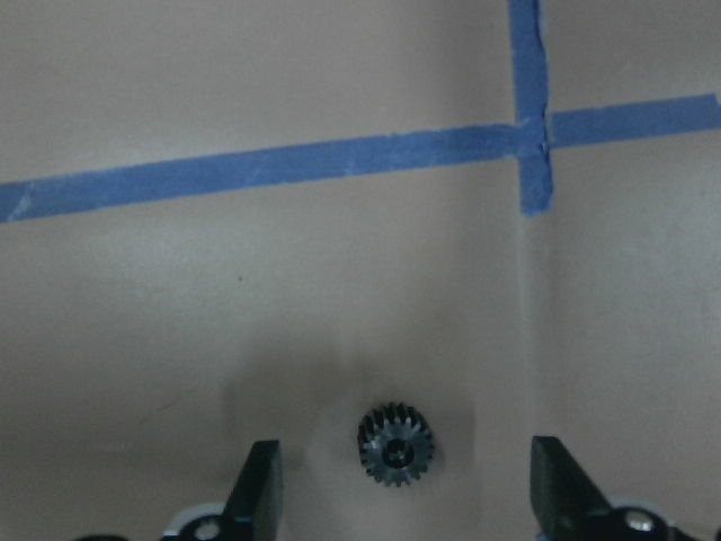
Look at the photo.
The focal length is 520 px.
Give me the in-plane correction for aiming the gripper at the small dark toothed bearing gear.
0.1 inches to the left, 0.4 inches up
